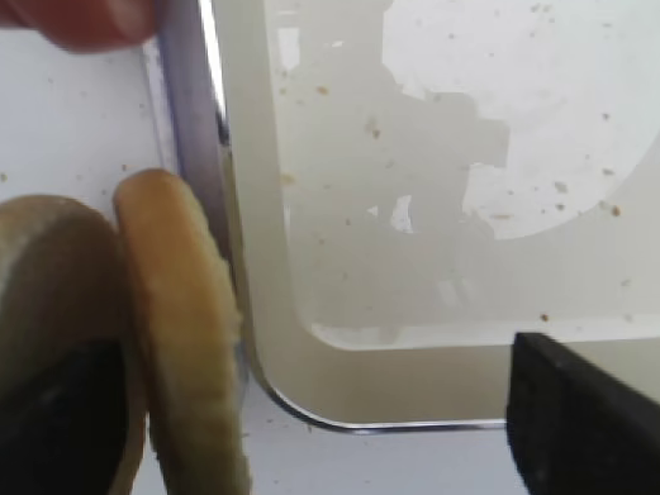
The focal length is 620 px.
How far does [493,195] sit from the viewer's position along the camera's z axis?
168 mm

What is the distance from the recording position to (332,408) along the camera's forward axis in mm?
170

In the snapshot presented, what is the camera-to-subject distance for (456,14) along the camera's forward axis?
150 millimetres

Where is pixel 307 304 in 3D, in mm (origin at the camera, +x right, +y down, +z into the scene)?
(-7, 17, 181)

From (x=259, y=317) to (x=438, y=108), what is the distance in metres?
0.075

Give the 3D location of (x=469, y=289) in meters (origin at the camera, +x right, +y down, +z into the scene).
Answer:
(0.040, 0.012, 0.179)

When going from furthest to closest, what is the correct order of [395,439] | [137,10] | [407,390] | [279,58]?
[395,439] > [407,390] > [279,58] > [137,10]

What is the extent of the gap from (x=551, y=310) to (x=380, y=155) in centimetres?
6.8

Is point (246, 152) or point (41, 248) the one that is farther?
point (246, 152)

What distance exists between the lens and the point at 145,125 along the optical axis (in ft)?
0.535

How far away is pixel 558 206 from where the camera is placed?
0.554ft

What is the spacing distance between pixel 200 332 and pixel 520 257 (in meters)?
0.104

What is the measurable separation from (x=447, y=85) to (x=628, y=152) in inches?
1.99

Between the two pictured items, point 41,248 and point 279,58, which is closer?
point 41,248

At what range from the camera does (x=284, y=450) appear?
0.676ft

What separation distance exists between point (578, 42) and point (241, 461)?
0.123 meters

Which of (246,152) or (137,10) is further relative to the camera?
(246,152)

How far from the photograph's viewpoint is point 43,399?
0.091 metres

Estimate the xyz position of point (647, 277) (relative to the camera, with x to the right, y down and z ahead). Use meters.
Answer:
(0.088, 0.008, 0.177)

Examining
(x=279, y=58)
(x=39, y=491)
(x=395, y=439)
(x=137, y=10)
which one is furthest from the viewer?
(x=395, y=439)

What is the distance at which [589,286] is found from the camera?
17.8 centimetres

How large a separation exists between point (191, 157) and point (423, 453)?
0.121 metres

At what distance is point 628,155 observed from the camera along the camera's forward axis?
16.3 centimetres
